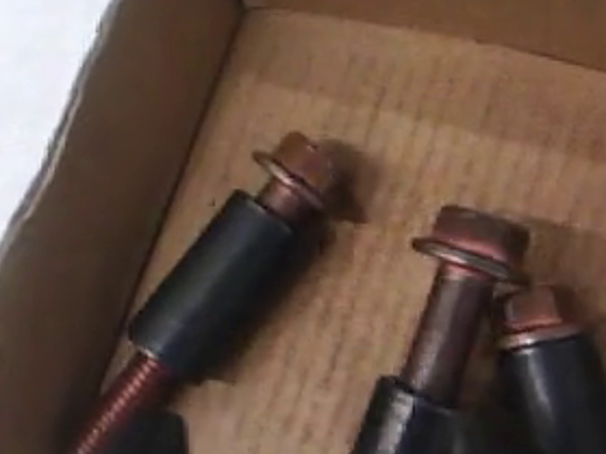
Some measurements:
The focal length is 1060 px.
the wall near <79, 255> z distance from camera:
0.20 m.
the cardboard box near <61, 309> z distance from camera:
0.20 m.
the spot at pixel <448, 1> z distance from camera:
0.19 m.
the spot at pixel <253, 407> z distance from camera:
0.20 m.
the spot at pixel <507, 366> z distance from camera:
0.18 m.
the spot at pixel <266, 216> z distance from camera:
0.19 m.
